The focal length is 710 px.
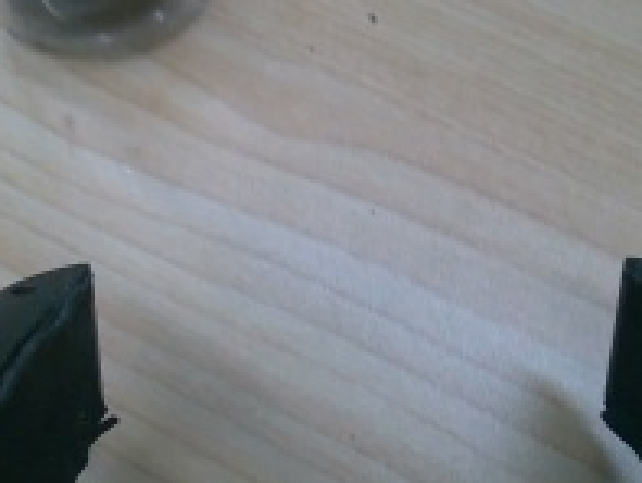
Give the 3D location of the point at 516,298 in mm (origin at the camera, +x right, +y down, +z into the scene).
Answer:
(33, 10, 121)

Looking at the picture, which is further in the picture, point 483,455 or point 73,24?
point 73,24

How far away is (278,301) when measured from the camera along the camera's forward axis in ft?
0.39

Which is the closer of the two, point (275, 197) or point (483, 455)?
point (483, 455)

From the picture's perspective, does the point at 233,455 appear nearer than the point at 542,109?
Yes

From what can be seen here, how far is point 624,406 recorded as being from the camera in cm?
9.7

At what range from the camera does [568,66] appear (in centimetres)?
14.7

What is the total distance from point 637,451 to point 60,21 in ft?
0.43

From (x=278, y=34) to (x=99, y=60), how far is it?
0.126 feet

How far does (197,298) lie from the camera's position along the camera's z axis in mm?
120

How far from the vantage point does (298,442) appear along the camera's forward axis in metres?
0.11

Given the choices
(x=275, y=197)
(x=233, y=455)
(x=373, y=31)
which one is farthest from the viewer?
(x=373, y=31)

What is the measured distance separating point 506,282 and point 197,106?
0.07 m

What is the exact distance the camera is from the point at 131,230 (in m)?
0.13

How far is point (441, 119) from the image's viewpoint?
14.0 centimetres

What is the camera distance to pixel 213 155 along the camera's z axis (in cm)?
13.5

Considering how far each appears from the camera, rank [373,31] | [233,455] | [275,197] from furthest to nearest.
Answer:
[373,31] > [275,197] > [233,455]

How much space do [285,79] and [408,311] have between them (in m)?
0.06

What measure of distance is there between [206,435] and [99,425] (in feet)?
0.06

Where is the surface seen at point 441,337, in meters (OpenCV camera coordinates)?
(0.020, 0.016, 0.117)

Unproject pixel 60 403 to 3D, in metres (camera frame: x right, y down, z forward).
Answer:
(-0.029, 0.018, 0.078)

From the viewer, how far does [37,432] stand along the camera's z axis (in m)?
0.07
